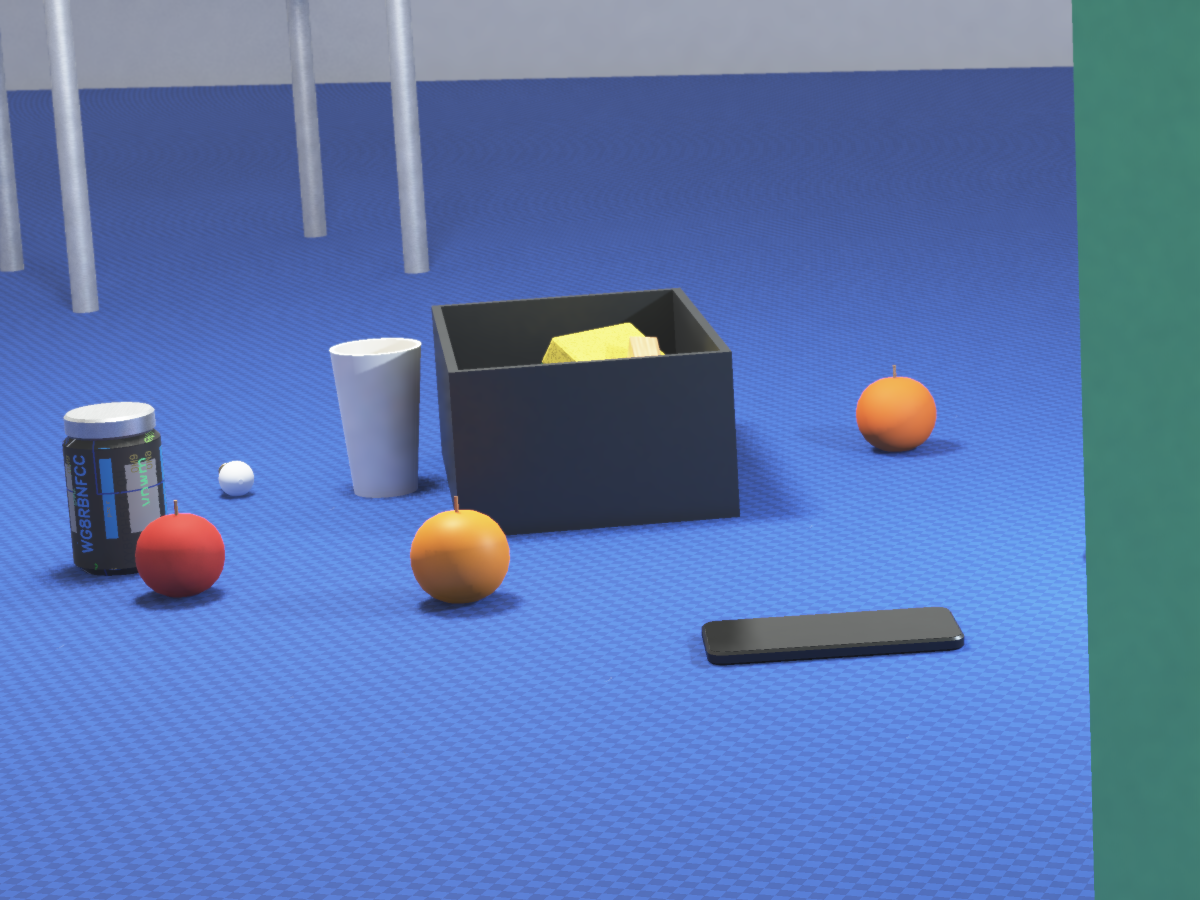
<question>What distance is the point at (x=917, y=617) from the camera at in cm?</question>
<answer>183</answer>
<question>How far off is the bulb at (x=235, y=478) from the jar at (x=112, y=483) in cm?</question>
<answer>24</answer>
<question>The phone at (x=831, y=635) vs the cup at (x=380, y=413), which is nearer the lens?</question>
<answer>phone</answer>
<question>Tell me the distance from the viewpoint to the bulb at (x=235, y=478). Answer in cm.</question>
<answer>229</answer>
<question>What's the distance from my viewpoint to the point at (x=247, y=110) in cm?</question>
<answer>545</answer>
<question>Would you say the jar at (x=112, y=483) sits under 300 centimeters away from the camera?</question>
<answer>Yes</answer>
